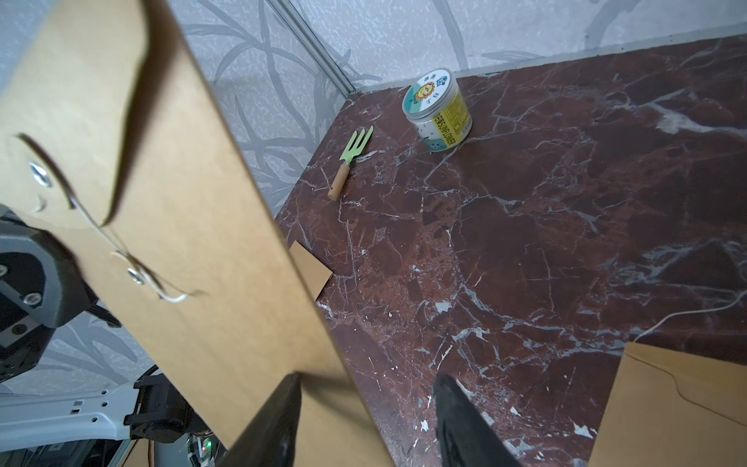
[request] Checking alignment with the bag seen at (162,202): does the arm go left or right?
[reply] Left.
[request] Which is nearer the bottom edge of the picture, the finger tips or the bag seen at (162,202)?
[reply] The finger tips.
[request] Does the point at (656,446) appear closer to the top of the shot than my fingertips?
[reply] No.
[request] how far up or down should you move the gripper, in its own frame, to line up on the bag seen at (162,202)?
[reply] Up: 6.1 cm.
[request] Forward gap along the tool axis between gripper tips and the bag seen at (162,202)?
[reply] Around 1.2 cm.
